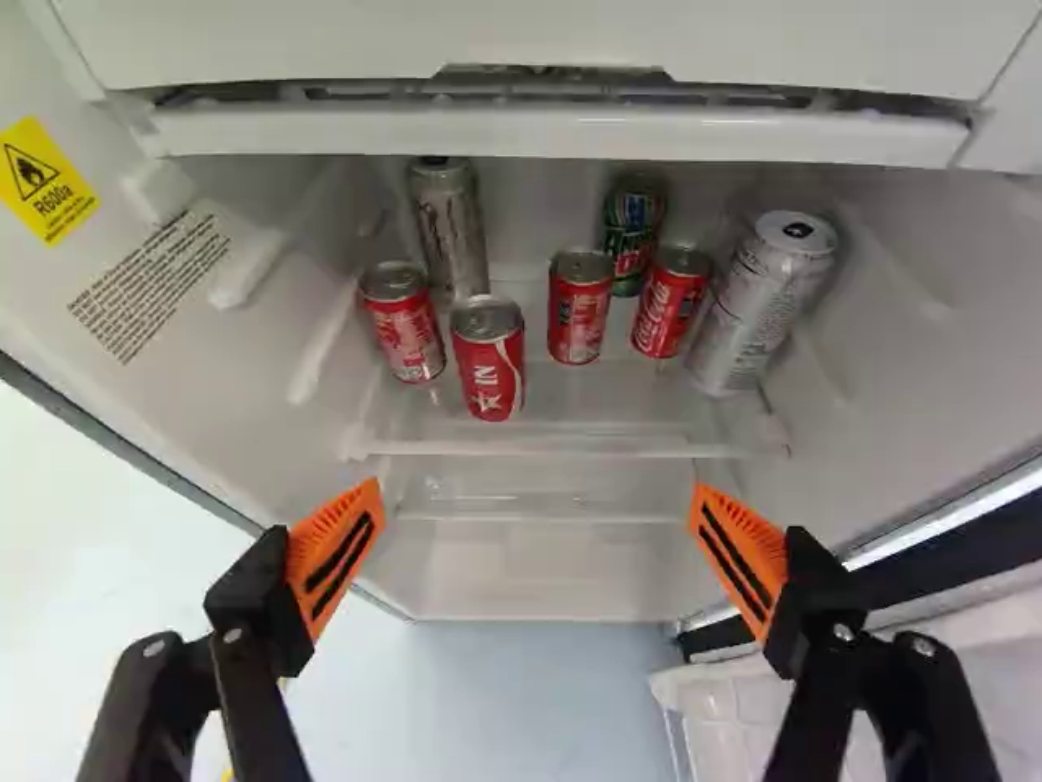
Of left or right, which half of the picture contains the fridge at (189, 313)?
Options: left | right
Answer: left
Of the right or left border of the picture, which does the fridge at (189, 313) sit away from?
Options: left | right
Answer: right
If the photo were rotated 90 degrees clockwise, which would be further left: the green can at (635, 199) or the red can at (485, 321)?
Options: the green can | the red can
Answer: the red can
